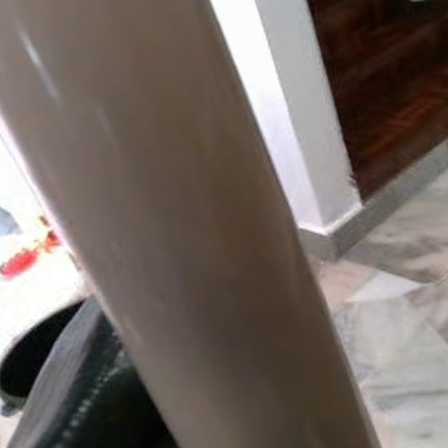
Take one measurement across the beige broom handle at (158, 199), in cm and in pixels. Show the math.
Physical size ≈ 2.6 cm
Opposite edges: (70, 245), (263, 145)
Size in pixels = √((263 - 70)² + (245 - 145)²) = 217 px
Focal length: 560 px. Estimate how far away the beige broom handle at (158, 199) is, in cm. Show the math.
Distance = focal length · physical size / size in pixels = 560 · 2.6 / 217 = 6.7 cm
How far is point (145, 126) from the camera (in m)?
0.058
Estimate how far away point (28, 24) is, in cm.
5.5
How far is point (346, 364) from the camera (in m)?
0.077
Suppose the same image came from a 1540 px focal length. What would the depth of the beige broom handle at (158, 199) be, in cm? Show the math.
Distance = focal length · physical size / size in pixels = 1540 · 2.6 / 217 = 18.5 cm
